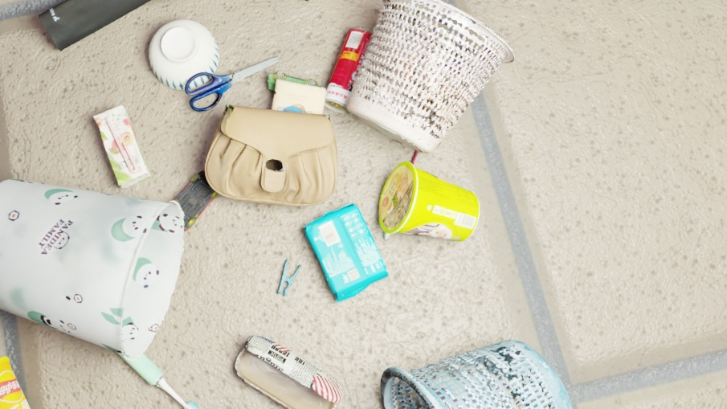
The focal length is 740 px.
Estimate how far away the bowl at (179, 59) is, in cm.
120.2
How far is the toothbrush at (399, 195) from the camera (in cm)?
117.2
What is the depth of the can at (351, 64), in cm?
119.6
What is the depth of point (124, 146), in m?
1.155
